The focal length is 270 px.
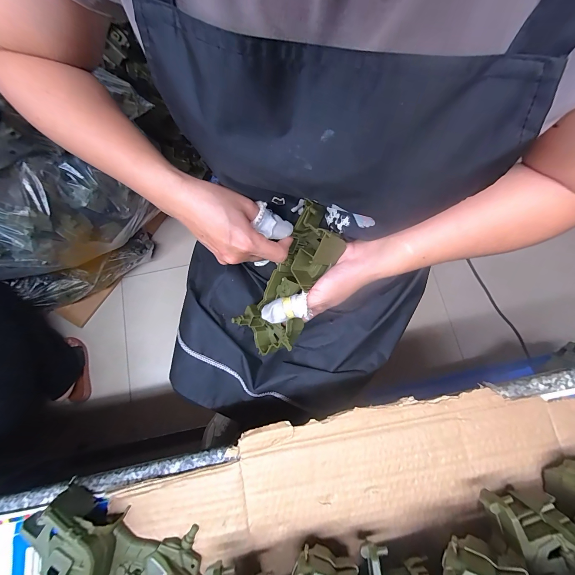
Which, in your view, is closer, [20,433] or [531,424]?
[531,424]

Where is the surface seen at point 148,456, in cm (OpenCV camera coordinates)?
(-39.8, 48.4, 78.1)

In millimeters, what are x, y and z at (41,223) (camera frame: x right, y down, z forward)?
(-578, -150, 641)

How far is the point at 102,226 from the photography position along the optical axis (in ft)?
2.483

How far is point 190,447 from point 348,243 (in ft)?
2.475

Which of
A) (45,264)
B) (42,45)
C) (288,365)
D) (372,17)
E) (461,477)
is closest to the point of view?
(372,17)

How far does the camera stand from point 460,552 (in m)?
0.204

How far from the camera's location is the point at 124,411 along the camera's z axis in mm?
976

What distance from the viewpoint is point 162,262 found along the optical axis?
43.81 inches

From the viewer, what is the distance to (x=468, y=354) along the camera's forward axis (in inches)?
39.36

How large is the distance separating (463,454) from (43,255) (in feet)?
3.111

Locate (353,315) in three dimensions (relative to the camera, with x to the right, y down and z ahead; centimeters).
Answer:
(10.2, 4.3, 42.0)

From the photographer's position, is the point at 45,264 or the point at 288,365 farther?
the point at 45,264

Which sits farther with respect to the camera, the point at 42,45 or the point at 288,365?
the point at 288,365

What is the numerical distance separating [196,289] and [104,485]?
266mm

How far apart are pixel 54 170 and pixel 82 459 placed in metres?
0.824

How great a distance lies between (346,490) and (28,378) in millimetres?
979

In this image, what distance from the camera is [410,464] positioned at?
0.272 m

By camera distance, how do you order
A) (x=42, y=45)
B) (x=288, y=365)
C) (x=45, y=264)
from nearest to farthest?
1. (x=42, y=45)
2. (x=288, y=365)
3. (x=45, y=264)

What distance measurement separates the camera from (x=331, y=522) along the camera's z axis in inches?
10.27

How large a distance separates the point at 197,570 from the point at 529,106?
416mm

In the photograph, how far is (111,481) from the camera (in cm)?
27.5

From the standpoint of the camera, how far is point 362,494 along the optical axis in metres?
0.266
